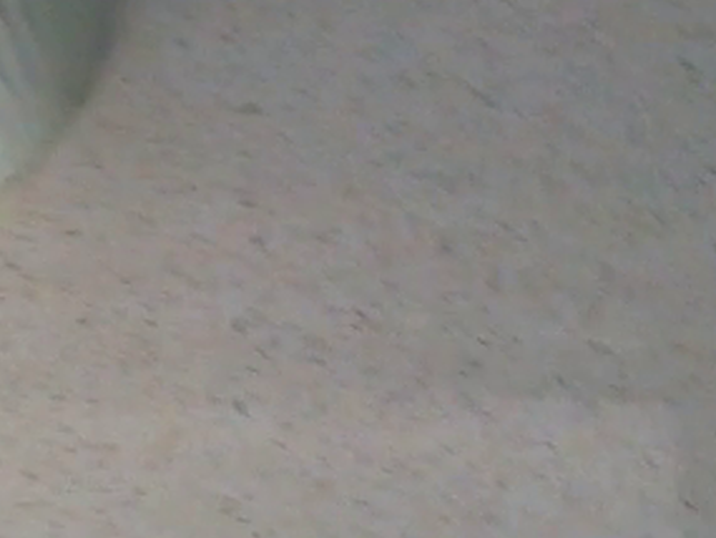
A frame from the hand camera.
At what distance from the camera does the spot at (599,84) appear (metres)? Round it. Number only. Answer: 0.43
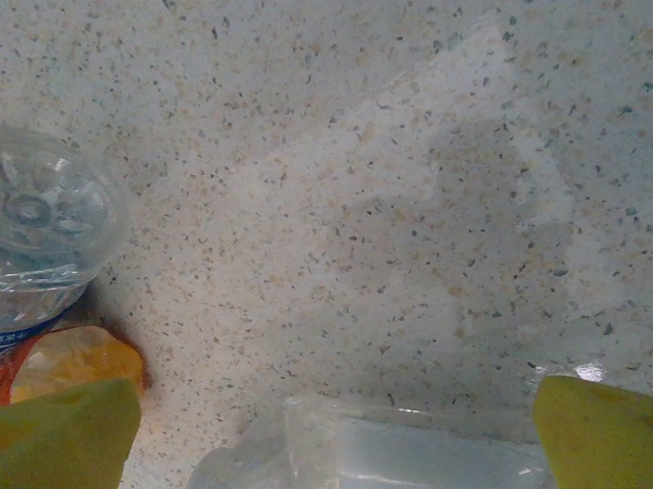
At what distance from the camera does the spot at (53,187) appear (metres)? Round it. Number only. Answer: 0.15
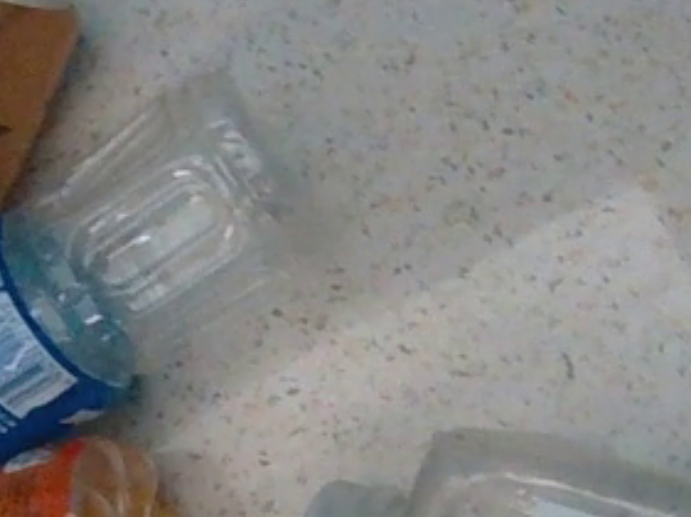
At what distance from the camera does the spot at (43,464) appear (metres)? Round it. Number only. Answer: 0.24
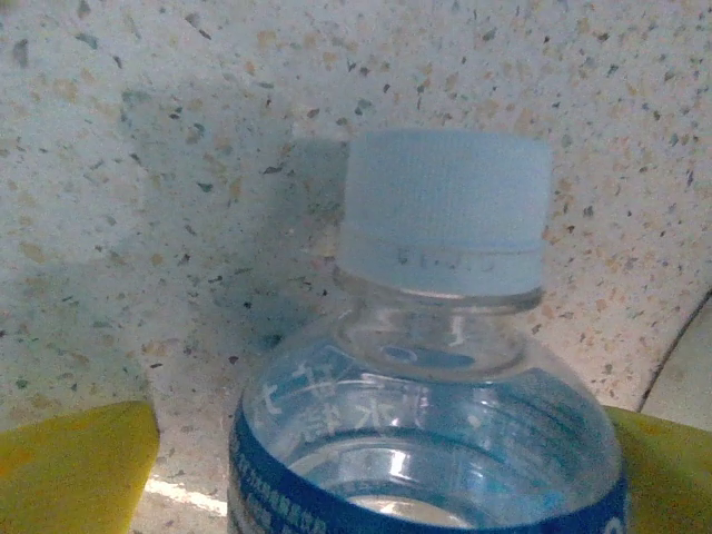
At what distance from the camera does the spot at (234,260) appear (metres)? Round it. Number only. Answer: 0.09
